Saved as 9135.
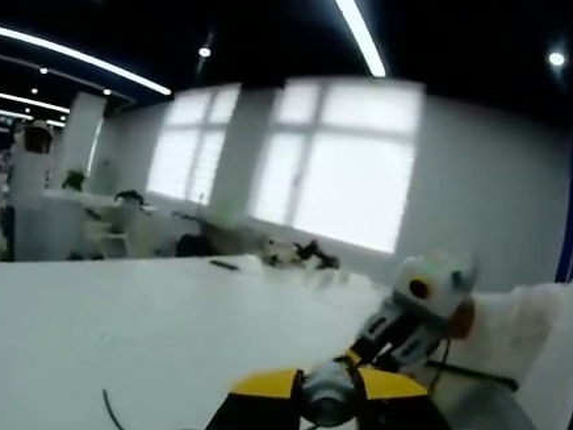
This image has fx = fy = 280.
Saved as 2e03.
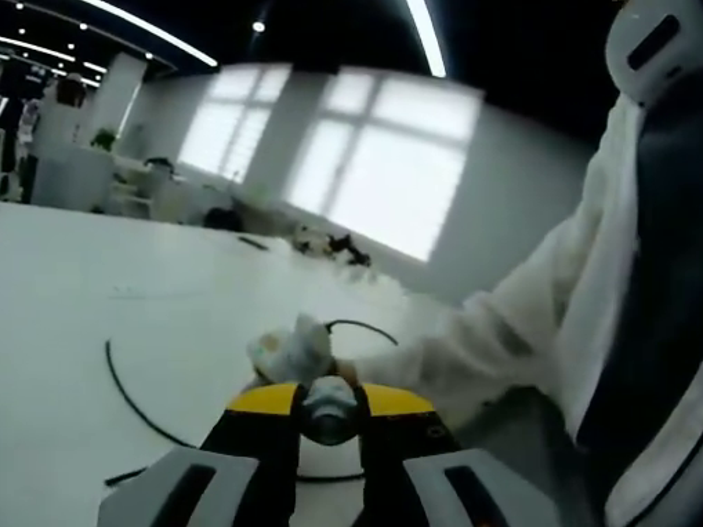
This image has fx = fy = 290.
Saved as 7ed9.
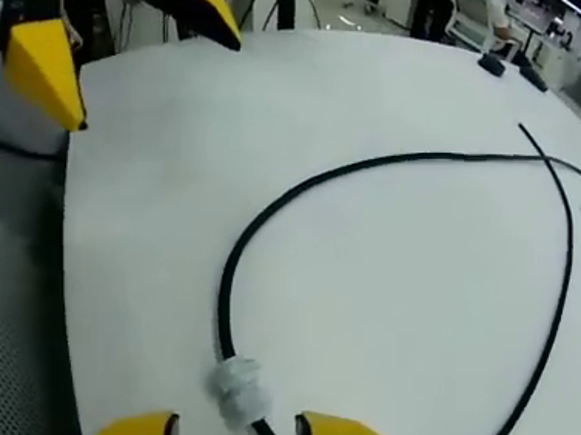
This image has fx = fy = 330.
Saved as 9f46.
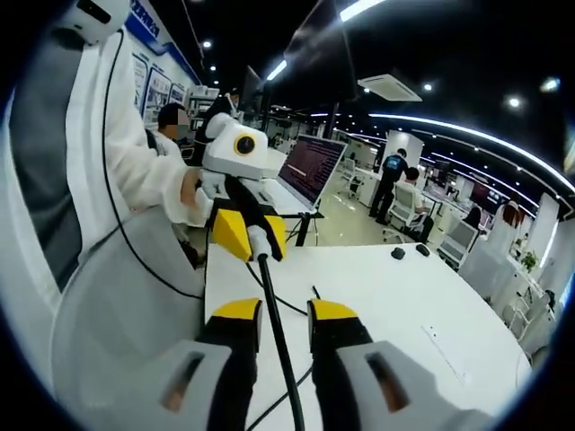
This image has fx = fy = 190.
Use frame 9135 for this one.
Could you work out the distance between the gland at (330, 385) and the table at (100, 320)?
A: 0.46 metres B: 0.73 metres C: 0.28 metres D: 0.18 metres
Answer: B: 0.73 metres
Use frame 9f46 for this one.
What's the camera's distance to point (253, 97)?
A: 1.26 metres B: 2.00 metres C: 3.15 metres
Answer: A: 1.26 metres
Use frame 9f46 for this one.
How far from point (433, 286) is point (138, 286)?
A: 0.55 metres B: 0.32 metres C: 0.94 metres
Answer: C: 0.94 metres
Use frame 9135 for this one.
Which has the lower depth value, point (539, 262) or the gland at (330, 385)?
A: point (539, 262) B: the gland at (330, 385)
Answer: B: the gland at (330, 385)
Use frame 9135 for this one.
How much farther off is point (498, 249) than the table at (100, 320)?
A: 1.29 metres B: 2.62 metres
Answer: A: 1.29 metres
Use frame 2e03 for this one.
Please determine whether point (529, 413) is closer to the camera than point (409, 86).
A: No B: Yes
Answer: B: Yes
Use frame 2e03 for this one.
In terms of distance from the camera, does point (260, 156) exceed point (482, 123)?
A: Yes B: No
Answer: A: Yes
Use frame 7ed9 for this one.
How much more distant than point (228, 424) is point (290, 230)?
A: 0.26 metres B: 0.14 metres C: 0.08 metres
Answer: C: 0.08 metres
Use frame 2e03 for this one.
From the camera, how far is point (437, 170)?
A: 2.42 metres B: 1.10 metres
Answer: A: 2.42 metres
